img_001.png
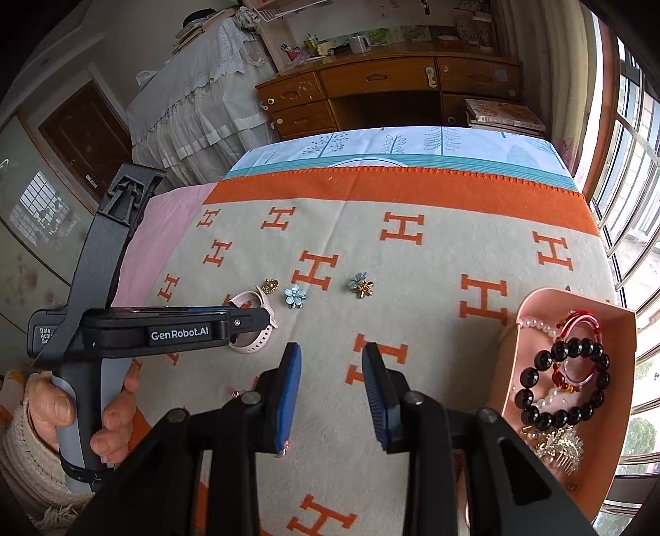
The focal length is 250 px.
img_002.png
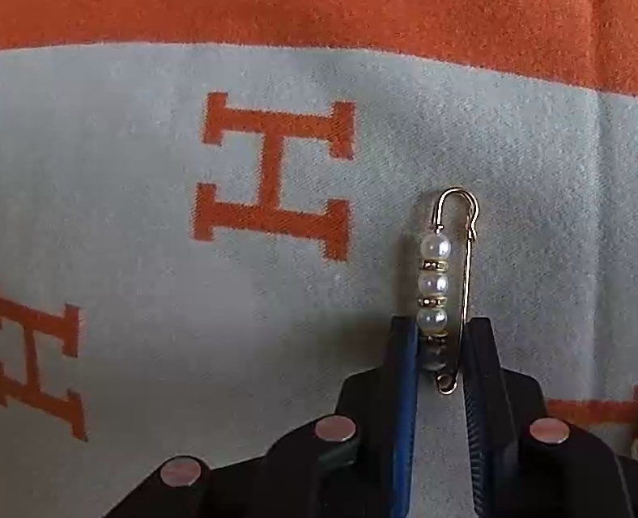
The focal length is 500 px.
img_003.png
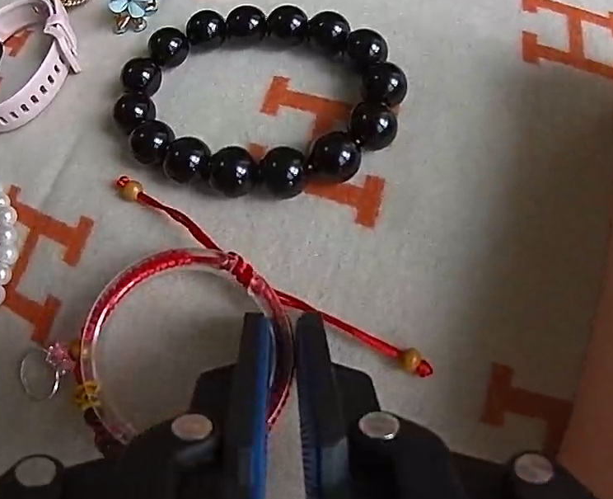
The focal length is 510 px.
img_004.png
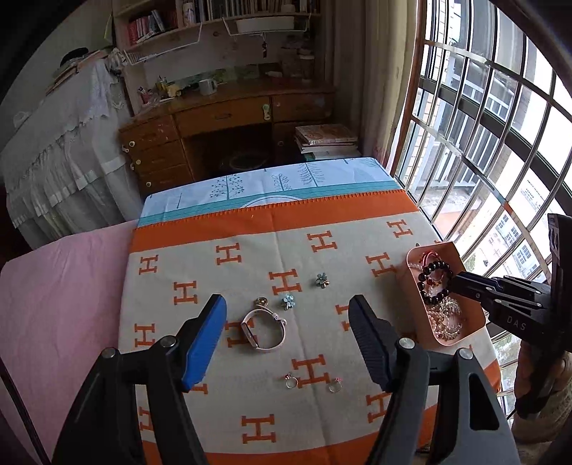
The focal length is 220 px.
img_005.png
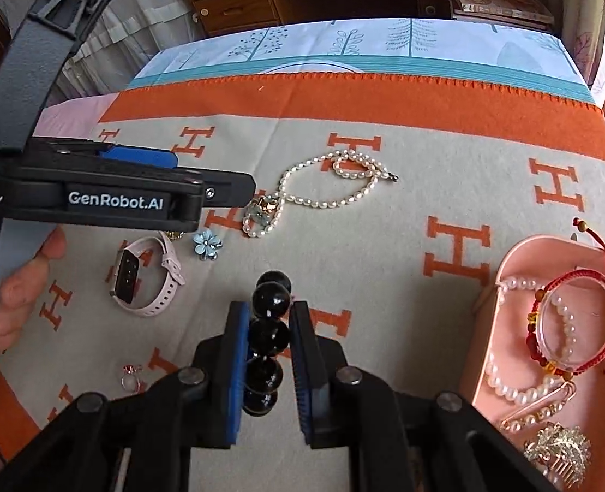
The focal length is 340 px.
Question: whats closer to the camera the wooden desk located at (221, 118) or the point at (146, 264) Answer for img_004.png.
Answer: the point at (146, 264)

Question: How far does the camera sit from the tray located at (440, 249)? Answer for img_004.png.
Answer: about 33.7 centimetres

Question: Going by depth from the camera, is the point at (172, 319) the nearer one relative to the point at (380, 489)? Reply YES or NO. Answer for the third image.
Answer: NO

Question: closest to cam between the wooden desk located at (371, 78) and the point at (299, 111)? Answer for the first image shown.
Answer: the wooden desk located at (371, 78)

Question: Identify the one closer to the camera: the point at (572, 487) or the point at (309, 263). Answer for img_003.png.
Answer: the point at (572, 487)

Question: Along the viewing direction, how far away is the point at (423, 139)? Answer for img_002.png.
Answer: about 11.6 centimetres

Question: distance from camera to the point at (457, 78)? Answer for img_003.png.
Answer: about 16.0 centimetres

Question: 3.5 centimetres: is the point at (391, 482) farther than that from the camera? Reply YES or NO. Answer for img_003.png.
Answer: YES

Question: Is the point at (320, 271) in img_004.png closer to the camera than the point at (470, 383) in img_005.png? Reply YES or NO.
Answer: NO

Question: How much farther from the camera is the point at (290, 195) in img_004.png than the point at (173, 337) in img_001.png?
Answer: 37.7 centimetres

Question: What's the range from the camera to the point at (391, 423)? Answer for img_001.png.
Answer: about 7.1 centimetres

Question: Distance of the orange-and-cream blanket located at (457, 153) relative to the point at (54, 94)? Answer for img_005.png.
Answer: about 227.2 centimetres

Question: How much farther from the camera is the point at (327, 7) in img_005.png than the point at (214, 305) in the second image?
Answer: 87.7 centimetres

